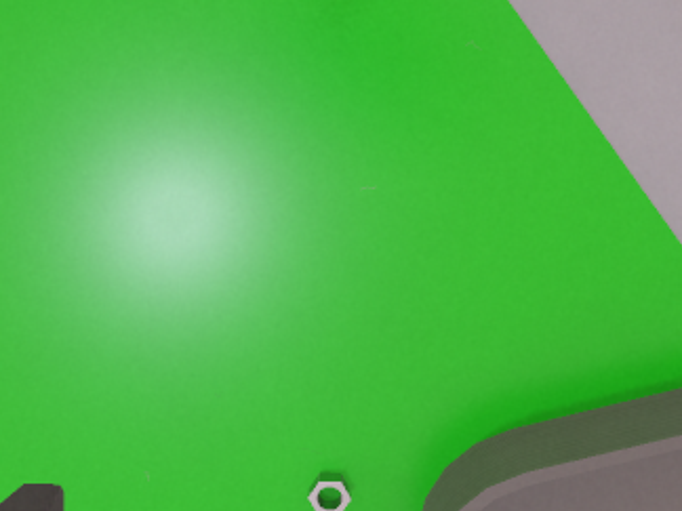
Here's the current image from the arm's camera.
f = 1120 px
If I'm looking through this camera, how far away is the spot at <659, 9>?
roughly 35.5 cm
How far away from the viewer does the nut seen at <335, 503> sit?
roughly 39.8 cm
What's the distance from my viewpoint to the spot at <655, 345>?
roughly 38.5 cm
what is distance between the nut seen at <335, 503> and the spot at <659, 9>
roughly 20.0 cm
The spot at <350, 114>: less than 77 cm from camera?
yes
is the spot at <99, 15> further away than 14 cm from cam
yes
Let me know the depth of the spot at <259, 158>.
roughly 36.7 cm
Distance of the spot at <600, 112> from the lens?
roughly 36.4 cm
